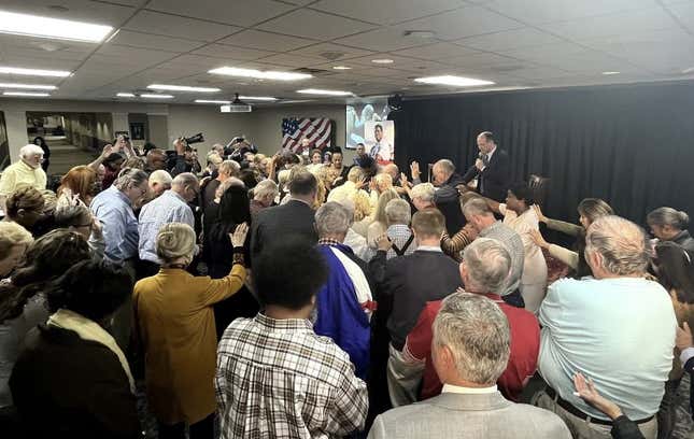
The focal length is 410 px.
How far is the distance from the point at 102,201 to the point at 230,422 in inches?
99.8

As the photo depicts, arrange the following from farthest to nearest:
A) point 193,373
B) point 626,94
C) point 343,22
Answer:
point 626,94 > point 343,22 > point 193,373

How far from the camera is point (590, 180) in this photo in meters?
6.45

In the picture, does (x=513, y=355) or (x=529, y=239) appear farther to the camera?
(x=529, y=239)

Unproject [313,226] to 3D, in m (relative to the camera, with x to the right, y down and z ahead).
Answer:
(-0.22, 0.05, 2.68)

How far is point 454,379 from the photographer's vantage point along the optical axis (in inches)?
40.3

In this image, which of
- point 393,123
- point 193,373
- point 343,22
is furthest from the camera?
point 393,123

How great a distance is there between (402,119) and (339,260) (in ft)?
25.4

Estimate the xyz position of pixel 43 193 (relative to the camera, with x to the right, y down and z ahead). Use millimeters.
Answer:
(-2237, -194, 3016)

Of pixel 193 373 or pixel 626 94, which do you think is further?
pixel 626 94

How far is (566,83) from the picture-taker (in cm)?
583

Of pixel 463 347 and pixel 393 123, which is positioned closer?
pixel 463 347

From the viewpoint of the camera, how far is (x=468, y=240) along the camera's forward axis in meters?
2.96

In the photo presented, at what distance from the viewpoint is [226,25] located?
2803 millimetres

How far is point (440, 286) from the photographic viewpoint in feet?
6.50

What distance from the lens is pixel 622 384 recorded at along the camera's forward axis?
4.73ft

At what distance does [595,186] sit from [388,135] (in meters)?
4.44

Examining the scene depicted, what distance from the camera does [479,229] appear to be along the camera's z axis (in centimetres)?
281

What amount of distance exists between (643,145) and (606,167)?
579 millimetres

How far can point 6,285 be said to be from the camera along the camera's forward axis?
162 cm

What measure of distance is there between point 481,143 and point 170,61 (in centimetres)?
379

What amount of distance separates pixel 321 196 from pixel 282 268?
2.91 m

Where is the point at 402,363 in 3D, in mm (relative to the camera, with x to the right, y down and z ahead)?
(263, 674, 1921)
